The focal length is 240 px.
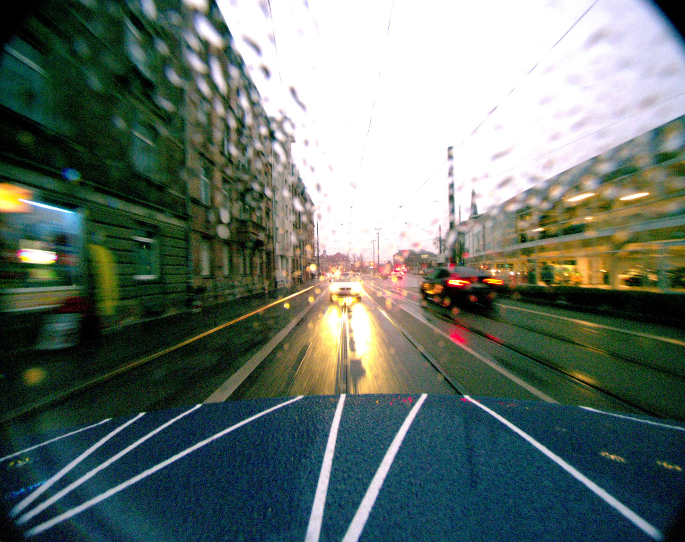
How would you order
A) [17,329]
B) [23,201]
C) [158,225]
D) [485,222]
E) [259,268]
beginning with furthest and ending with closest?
[485,222] → [259,268] → [158,225] → [17,329] → [23,201]

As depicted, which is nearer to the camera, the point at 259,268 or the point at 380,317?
the point at 380,317

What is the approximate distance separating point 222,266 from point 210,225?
229cm

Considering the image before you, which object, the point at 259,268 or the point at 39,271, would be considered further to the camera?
the point at 259,268

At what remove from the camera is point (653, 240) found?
11082 mm

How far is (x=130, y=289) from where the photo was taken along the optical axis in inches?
297

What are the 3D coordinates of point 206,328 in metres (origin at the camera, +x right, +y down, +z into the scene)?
(-4.20, 1.67, 7.34)

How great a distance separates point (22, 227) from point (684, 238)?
22.4 m

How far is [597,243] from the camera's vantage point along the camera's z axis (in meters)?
12.6

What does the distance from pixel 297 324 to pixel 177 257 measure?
231 inches

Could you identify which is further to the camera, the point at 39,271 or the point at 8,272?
the point at 39,271

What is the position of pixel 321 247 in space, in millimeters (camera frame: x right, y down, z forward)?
(-5921, -7027, 64402)

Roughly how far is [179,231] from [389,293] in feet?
41.2

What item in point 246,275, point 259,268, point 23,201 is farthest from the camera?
point 259,268

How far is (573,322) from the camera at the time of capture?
7.30m

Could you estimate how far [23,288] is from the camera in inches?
210

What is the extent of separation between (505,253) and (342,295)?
15871mm

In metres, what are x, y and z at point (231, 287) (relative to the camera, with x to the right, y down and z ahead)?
(-6.66, 0.82, 14.28)

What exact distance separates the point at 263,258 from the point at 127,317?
12789 mm

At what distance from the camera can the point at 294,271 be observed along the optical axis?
31311 mm

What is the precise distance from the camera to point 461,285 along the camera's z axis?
318 inches

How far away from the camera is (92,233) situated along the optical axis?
643 centimetres

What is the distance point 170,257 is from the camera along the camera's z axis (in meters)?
9.29
